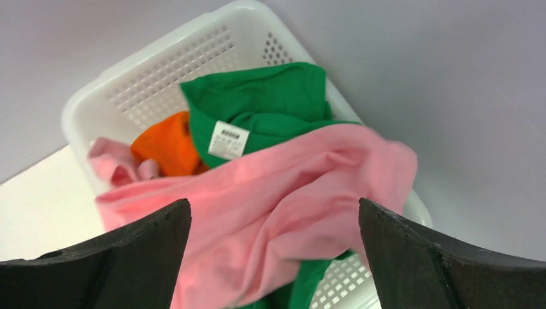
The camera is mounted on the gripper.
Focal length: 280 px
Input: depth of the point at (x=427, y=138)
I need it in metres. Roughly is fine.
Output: That's 0.24 metres.
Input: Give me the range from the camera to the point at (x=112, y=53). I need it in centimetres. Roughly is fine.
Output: I'd say 30 centimetres.
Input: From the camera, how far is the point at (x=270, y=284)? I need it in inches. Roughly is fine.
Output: 9 inches or so.
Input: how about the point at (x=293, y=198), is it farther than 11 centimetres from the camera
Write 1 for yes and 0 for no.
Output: 1
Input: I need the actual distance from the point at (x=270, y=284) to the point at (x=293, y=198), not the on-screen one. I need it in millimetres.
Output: That's roughly 77 millimetres.
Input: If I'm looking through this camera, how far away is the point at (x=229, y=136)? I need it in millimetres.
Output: It's about 267 millimetres away.
